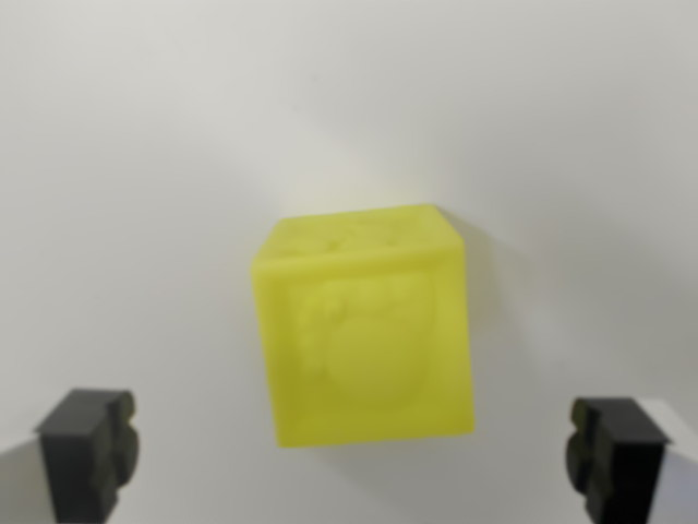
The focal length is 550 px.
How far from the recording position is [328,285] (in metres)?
0.141

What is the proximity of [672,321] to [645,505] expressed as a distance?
0.120 metres

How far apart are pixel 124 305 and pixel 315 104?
97mm

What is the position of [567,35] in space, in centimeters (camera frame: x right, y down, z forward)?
(6.4, -7.0, 17.0)

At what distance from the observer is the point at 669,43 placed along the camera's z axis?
0.558 ft

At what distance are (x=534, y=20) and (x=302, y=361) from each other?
0.406 ft

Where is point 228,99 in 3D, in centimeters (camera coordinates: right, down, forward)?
(-4.1, -5.3, 17.8)

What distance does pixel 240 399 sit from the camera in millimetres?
203

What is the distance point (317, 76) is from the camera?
0.175 m

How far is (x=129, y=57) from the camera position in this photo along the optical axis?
0.175 meters

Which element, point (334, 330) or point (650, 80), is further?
point (650, 80)

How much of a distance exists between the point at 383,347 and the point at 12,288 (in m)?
0.137

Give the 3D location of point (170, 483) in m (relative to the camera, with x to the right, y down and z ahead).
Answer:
(-0.071, 0.084, 0.212)

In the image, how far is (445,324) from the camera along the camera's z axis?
0.143 m

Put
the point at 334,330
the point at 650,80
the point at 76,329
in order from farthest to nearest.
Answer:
1. the point at 76,329
2. the point at 650,80
3. the point at 334,330

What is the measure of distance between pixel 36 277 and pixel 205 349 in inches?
2.48

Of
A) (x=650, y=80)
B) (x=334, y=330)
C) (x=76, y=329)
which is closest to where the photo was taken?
(x=334, y=330)

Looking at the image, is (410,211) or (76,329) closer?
(410,211)

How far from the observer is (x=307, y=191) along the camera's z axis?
185 millimetres

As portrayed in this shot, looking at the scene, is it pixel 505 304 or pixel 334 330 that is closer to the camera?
pixel 334 330

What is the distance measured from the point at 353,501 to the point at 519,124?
0.489ft

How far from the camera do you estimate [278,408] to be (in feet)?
0.494

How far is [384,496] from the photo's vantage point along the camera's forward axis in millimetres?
211
